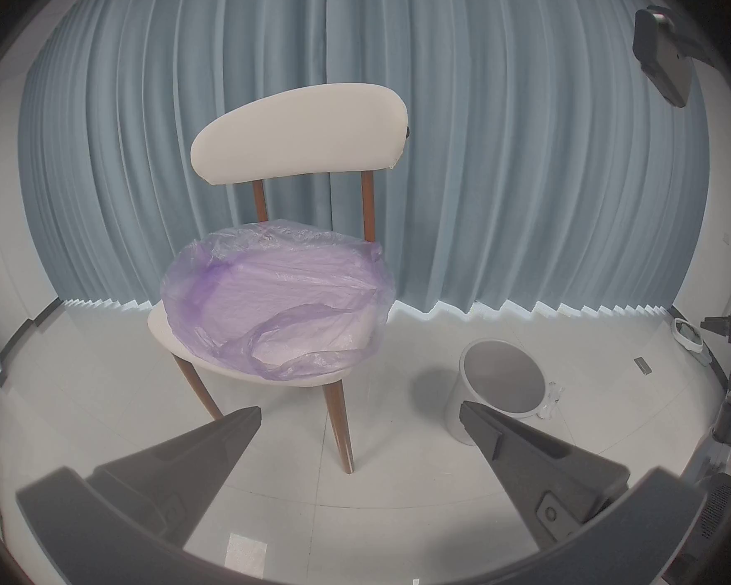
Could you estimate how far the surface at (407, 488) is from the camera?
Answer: 40.9 cm from the camera.
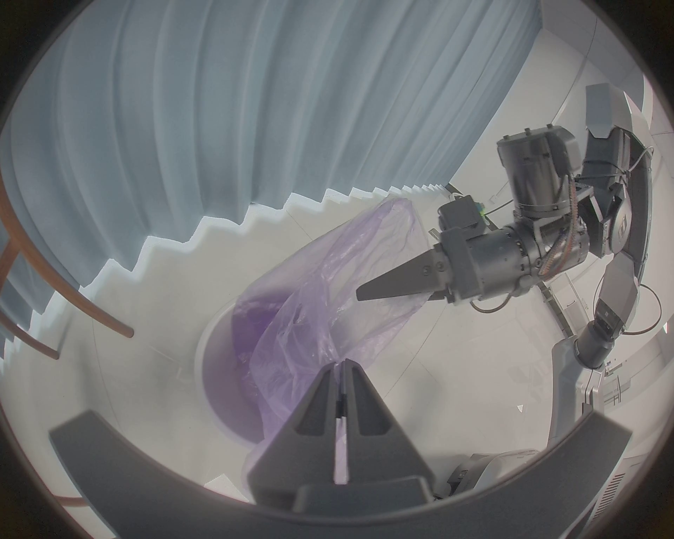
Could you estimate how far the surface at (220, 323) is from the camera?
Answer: 22.0 cm from the camera.
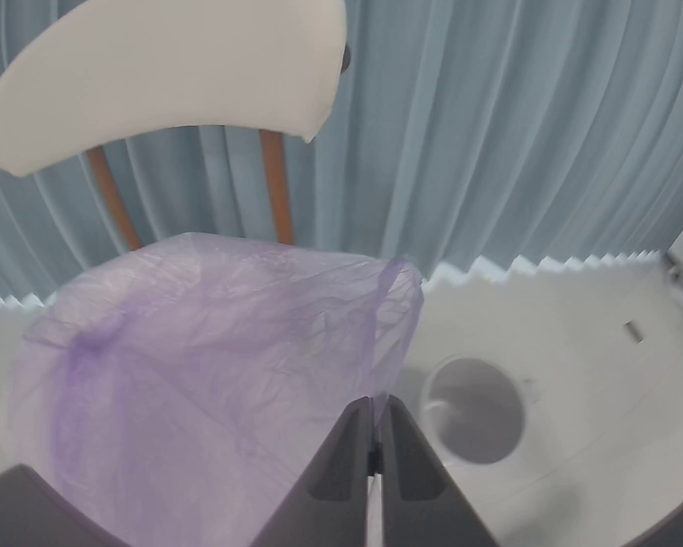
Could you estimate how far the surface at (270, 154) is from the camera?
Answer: 30.1 cm from the camera.
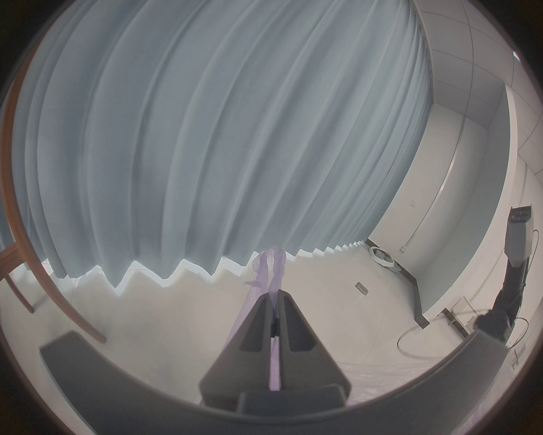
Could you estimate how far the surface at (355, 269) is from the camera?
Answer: 126.1 cm from the camera.
